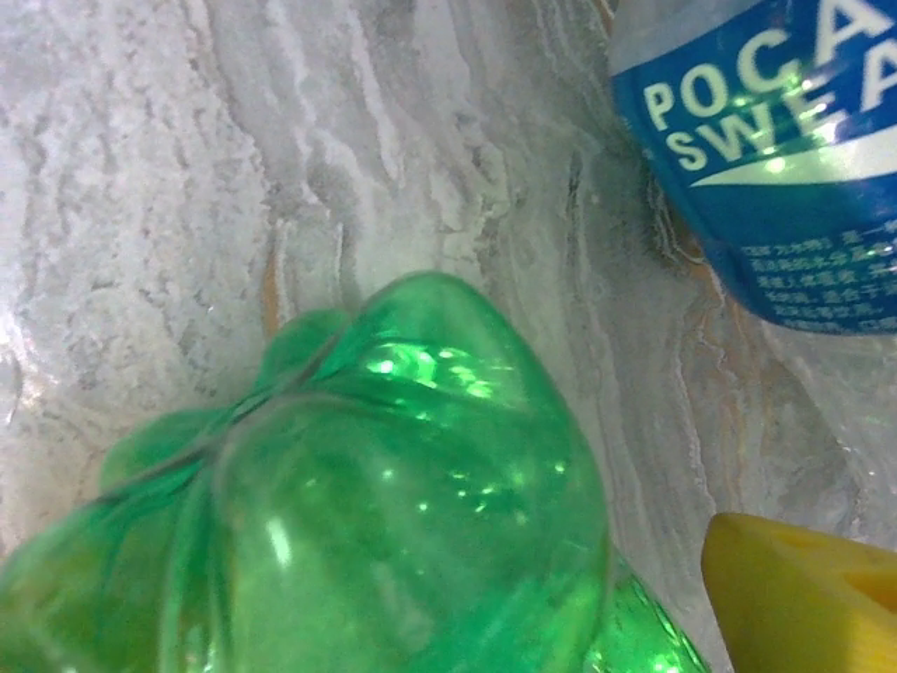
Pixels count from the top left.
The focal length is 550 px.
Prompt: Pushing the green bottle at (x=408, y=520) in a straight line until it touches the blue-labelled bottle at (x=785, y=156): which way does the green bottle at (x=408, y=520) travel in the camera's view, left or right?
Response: right

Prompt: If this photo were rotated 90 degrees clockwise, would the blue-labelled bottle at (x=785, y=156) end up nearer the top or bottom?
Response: bottom

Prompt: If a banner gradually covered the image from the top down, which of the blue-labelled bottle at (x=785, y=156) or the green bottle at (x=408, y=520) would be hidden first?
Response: the blue-labelled bottle

